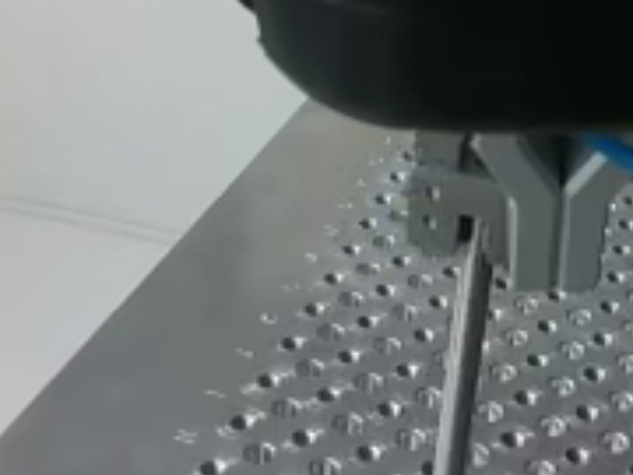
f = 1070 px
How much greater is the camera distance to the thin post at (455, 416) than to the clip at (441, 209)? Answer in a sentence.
Along the optical axis, the thin post at (455, 416) is offset behind the clip at (441, 209) by 4 cm.
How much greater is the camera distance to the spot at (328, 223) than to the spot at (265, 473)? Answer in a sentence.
Along the optical axis, the spot at (328, 223) is offset behind the spot at (265, 473) by 11 cm.
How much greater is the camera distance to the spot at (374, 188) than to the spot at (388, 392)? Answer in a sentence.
Along the optical axis, the spot at (374, 188) is offset behind the spot at (388, 392) by 11 cm.
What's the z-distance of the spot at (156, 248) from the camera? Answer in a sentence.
In camera coordinates, the spot at (156, 248) has a depth of 167 cm.
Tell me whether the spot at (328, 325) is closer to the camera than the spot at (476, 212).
no
